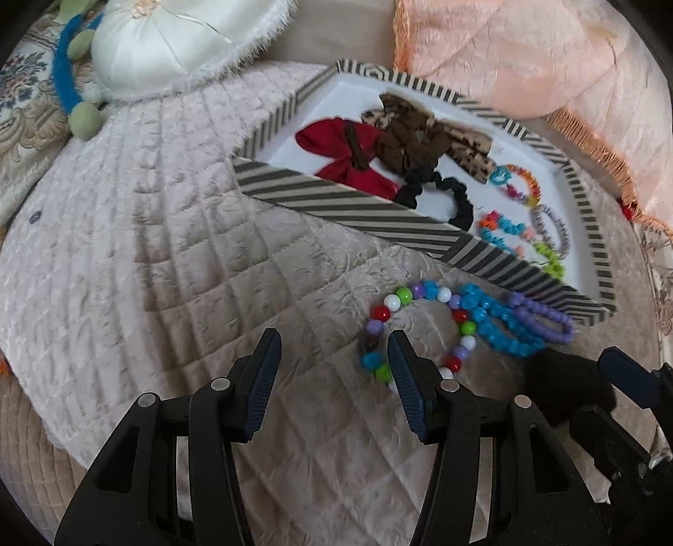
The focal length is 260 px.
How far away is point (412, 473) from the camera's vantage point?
0.103 metres

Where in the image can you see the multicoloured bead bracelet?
(414, 331)

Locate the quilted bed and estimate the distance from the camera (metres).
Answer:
(168, 252), 0.148 metres

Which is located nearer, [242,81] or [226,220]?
[226,220]

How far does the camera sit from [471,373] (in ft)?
0.427

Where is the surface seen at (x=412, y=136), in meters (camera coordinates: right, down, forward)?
(0.066, -0.116, 0.187)

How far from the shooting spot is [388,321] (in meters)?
0.141

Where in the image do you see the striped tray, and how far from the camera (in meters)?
(379, 213), 0.144 meters

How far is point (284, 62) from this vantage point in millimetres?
330

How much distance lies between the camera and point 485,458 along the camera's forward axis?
0.343 feet

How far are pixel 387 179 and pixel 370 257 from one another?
63mm

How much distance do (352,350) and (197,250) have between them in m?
0.115

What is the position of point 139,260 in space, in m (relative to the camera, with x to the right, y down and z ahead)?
(-0.130, -0.010, 0.139)

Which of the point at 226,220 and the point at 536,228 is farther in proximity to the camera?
the point at 536,228

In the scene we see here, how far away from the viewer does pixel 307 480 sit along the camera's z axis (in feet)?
0.327

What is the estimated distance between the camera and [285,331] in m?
0.135

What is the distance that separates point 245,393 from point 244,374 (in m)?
0.011

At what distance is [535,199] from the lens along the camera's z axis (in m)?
0.203

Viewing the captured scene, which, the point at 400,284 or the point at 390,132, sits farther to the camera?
the point at 390,132

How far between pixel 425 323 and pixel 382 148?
0.135 meters
